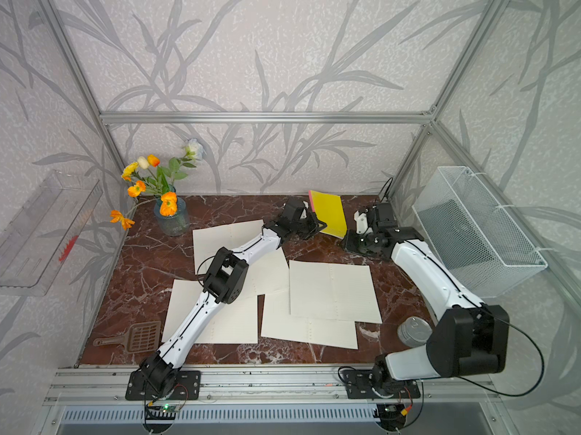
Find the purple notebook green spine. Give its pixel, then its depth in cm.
(337, 291), 92.9 cm
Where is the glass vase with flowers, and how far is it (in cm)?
(150, 178), 95.9 cm
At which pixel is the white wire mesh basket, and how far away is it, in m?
(493, 261), 0.607 m
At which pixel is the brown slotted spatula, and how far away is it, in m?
(153, 328), 0.847 m
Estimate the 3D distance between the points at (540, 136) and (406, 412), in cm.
76.6
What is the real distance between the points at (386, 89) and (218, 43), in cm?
57.5
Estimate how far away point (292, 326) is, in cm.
85.5
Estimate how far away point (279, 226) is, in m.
0.862
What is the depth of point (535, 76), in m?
0.642
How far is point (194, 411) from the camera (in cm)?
71.5
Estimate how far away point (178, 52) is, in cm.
82.3
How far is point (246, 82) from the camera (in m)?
0.893
